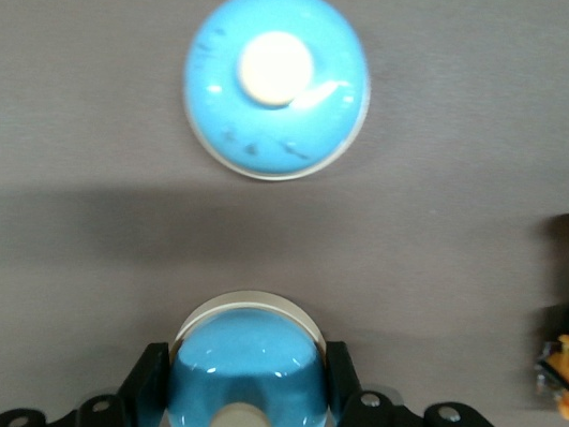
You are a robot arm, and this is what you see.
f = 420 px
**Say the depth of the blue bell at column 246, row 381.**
0.131 meters

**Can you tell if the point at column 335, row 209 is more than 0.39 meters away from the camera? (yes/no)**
no

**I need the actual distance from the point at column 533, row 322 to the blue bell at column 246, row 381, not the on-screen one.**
0.116 meters

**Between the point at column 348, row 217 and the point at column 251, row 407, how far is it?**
0.075 meters

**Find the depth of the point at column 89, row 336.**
0.165 meters

